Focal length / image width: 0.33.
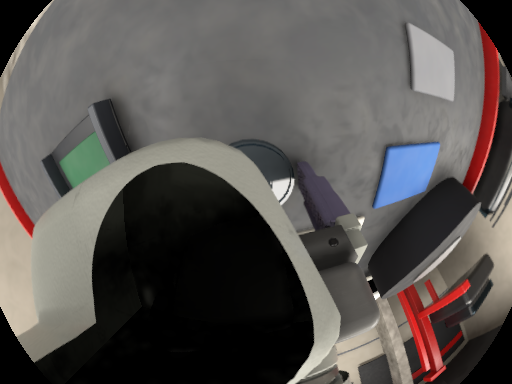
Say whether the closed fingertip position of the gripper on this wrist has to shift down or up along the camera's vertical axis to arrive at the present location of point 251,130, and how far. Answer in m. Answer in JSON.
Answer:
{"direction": "up", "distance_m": 0.043}

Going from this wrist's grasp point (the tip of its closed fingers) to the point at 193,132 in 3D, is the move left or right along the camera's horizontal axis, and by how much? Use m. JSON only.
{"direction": "left", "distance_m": 0.044}

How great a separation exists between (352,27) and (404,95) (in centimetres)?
9.0

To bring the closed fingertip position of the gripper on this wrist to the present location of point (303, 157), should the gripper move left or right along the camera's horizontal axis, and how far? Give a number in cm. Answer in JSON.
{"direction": "right", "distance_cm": 5.1}

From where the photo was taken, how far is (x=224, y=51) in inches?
3.58

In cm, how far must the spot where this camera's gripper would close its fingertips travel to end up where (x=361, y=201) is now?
14.7

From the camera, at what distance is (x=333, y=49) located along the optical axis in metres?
0.090

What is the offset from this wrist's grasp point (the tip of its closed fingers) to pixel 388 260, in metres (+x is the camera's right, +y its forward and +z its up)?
(0.259, 0.075, -0.137)

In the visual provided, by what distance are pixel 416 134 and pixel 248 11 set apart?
0.725ft

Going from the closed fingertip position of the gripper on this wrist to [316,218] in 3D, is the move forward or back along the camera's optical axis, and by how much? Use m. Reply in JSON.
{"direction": "back", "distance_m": 0.042}

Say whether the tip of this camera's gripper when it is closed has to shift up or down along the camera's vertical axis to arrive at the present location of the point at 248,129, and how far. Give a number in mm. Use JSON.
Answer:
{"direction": "up", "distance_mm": 44}

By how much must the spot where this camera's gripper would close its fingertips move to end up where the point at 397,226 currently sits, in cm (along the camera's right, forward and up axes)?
(26.9, 7.3, -7.0)

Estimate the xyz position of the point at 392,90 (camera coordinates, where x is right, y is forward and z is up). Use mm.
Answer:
(135, 106, 100)

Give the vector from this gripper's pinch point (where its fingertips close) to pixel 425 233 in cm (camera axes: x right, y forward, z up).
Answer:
(28.9, 1.5, -7.5)

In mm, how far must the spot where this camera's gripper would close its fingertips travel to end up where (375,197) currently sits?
164

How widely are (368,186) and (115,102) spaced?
0.923 feet

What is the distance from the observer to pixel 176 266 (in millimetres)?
66

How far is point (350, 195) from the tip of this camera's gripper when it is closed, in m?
0.122

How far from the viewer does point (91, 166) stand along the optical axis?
0.398 ft

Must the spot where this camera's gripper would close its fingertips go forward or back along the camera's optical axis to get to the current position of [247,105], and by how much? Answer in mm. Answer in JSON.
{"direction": "back", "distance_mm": 40}
